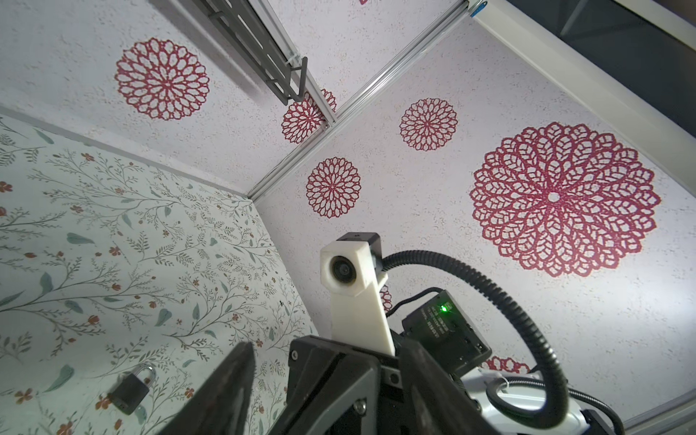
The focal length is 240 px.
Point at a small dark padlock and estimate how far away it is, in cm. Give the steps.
Pixel: (131, 390)
Endpoints: (125, 377), (144, 397)
Apparent span = √((144 - 125)² + (397 - 377)²) = 28 px
True span ≈ 3.3 cm
Depth = focal length × true span / apparent span = 240 × 3.3 / 28 = 28.3 cm
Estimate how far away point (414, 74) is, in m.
0.792
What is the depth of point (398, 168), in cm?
78.0
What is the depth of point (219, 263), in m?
0.575
